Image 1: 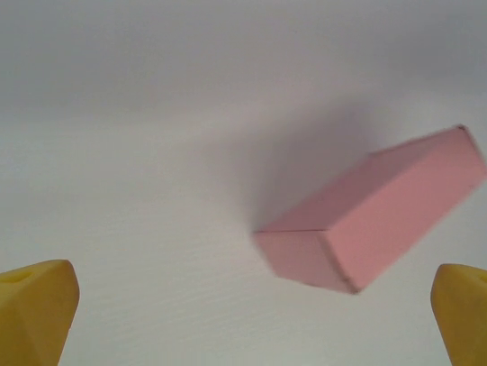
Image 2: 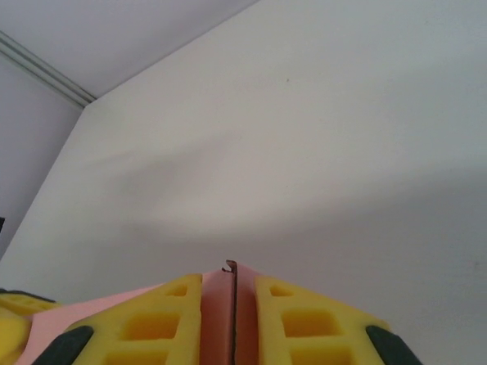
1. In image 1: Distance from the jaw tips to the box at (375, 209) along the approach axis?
12 centimetres
